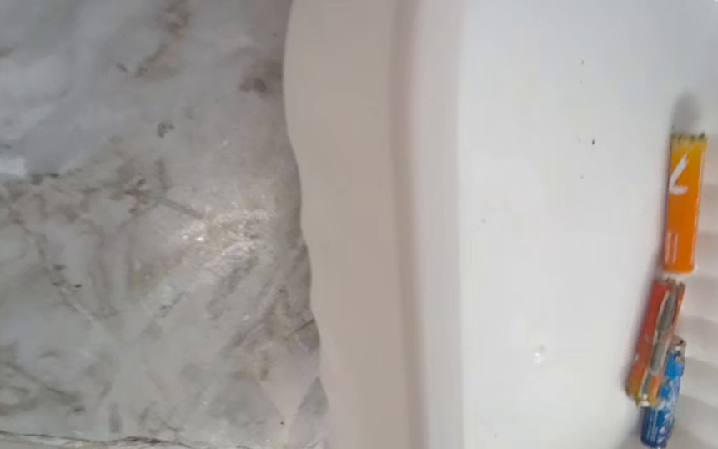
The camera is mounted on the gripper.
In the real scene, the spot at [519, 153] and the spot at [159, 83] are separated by 9.2 centimetres, point to point.
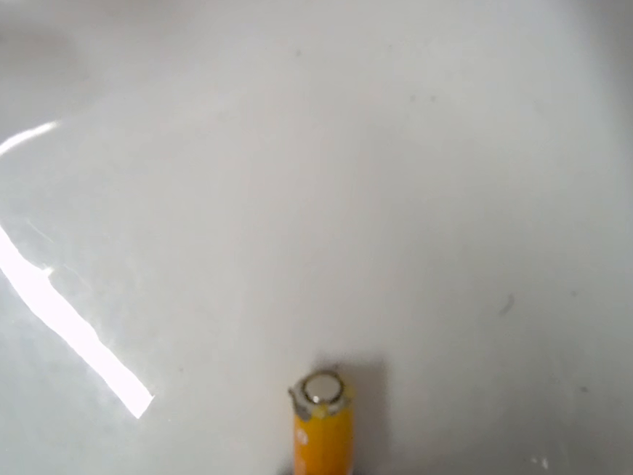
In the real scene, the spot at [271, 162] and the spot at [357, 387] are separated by 4.0 centimetres, point to point.
